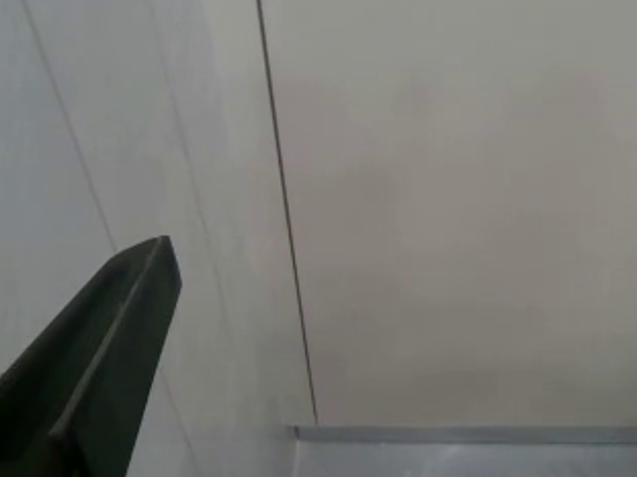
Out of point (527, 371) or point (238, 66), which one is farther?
point (527, 371)

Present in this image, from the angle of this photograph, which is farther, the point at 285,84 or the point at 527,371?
the point at 527,371

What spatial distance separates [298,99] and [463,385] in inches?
13.04

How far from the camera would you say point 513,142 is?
44.9 centimetres

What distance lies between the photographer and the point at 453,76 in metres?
0.422

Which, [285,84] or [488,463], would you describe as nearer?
[285,84]

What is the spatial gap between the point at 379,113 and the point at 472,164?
0.076 metres

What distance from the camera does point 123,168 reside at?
0.287 m

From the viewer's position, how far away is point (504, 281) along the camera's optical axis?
1.736 ft

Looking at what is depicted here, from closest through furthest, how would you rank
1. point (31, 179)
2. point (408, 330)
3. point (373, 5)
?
point (31, 179) → point (373, 5) → point (408, 330)

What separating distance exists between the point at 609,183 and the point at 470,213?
10.2cm

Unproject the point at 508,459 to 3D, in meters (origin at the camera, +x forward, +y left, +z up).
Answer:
(0.768, -0.230, -0.266)

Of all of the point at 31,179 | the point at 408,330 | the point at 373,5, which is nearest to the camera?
the point at 31,179

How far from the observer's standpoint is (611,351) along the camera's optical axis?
580 mm

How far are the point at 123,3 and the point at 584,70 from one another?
0.909ft

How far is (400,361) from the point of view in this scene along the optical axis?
0.601 m

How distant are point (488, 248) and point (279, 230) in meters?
0.161

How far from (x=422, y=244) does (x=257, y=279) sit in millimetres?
135

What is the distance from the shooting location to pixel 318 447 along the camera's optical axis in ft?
2.582

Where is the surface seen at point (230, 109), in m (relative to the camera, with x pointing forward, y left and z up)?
(0.444, 0.055, 0.083)

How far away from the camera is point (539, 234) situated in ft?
1.630

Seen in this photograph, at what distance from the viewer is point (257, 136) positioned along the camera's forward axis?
17.96 inches

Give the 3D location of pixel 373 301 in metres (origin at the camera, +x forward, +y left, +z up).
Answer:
(0.553, -0.048, -0.053)
